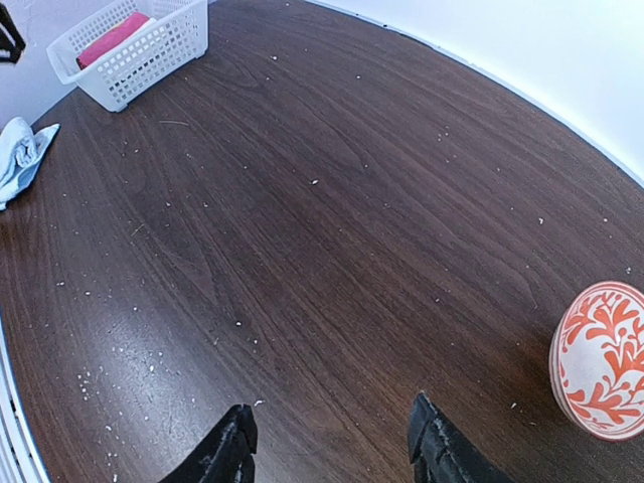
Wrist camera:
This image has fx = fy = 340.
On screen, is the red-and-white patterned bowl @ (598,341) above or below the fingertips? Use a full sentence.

The red-and-white patterned bowl @ (598,341) appears above the fingertips in the photo.

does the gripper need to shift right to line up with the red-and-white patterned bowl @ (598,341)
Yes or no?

Yes.

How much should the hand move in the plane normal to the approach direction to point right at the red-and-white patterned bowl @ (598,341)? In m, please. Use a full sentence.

The gripper should go 0.218 metres to the right and 0.072 metres down.

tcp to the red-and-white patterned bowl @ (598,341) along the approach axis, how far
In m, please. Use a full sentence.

The red-and-white patterned bowl @ (598,341) lies ahead of the gripper tips, along the gripper axis, by 0.095 metres.

